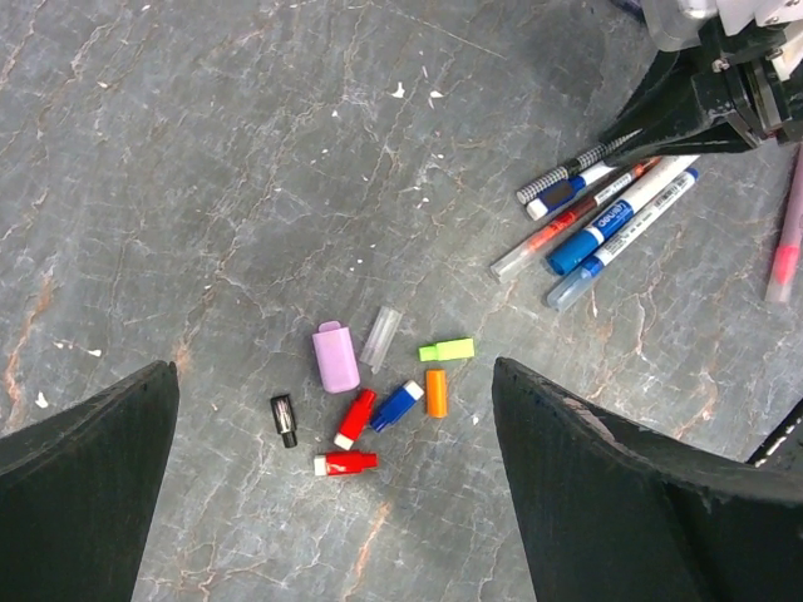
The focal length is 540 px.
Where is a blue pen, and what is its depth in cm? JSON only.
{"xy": [576, 282], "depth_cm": 36.1}
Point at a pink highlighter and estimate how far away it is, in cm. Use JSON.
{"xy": [336, 363], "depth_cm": 34.4}
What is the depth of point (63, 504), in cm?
8.7
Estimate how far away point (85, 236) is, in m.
0.36
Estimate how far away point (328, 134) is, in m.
0.36
